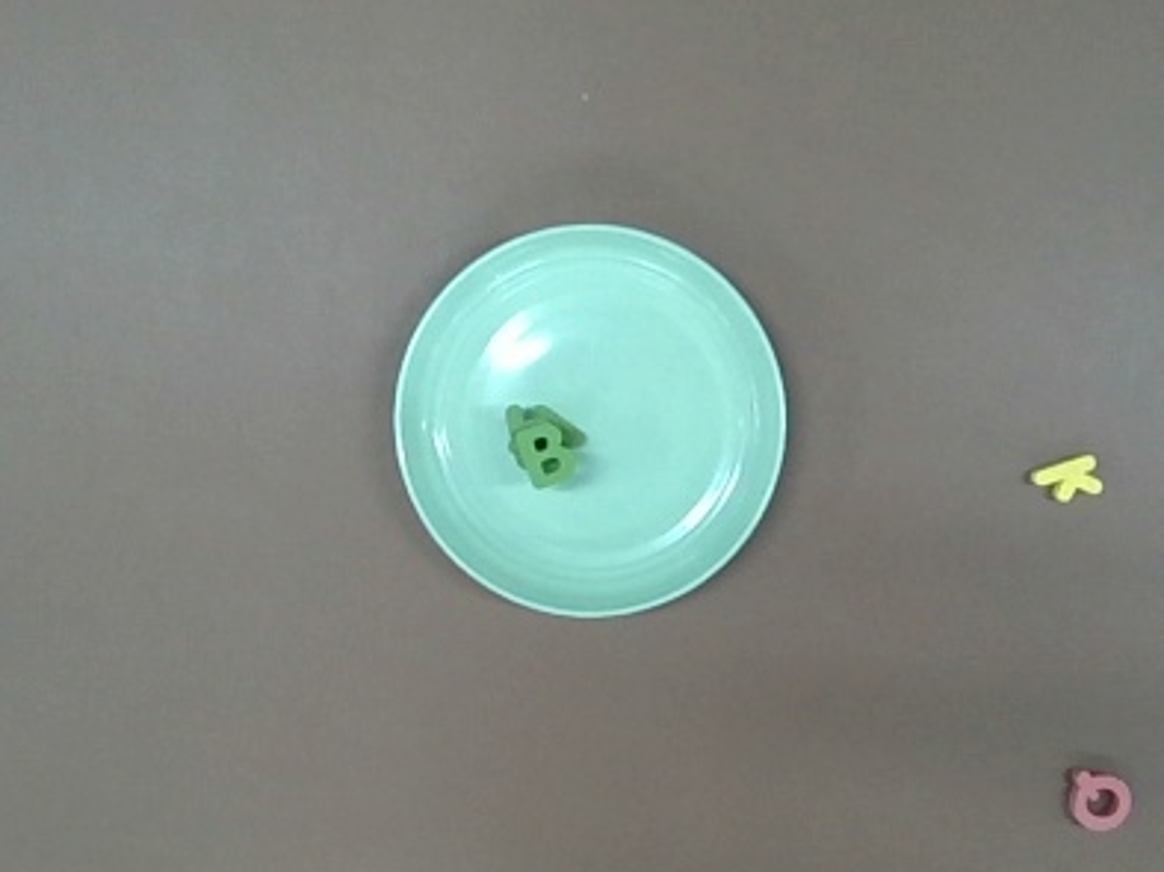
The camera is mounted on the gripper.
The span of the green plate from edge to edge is 0.200 m.
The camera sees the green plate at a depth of 0.600 m.
